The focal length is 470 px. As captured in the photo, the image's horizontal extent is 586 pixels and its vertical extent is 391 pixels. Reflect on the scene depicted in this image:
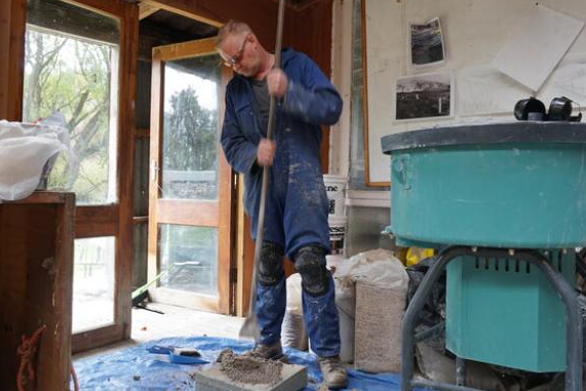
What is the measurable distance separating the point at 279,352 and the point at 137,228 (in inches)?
78.6

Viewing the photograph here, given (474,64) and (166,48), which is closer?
(474,64)

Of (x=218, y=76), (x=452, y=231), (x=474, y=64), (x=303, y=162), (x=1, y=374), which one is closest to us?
(x=452, y=231)

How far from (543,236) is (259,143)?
115cm

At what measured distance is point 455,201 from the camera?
1.20 m

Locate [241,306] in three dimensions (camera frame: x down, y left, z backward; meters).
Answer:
(0.73, 0.34, -3.13)

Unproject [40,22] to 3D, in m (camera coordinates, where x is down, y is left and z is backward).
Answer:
(-0.81, 1.17, -2.14)

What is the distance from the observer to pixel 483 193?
1.16m

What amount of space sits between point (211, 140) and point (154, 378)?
5.65 ft

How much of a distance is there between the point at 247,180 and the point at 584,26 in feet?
5.80

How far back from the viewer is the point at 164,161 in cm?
345

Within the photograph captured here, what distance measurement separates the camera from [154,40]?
3680 millimetres

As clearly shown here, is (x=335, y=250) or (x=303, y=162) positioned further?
(x=335, y=250)

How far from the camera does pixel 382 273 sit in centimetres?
212

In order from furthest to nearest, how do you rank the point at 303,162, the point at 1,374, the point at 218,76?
the point at 218,76
the point at 303,162
the point at 1,374

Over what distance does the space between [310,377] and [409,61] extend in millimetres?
1852

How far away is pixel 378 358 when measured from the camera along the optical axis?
2076 mm

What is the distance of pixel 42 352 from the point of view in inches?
49.6

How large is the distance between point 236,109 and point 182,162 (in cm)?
140

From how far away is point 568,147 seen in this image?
3.62ft

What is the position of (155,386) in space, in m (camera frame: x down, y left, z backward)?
(0.76, 0.55, -1.88)

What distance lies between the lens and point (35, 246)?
1.32 metres

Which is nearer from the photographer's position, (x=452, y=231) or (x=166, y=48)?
(x=452, y=231)
